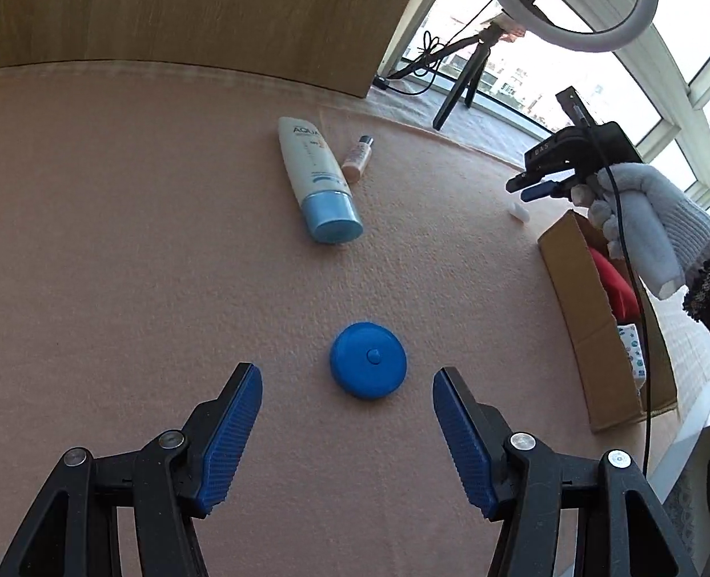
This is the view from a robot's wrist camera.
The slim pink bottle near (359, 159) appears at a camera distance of 31.1 centimetres.
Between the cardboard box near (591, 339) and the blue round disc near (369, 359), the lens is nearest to the blue round disc.
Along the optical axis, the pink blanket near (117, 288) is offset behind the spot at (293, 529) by 2.5 centimetres.
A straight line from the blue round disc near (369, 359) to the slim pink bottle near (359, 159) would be 18.9 centimetres long.
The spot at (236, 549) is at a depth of 13.8 centimetres.
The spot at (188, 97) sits 29.6 centimetres from the camera.
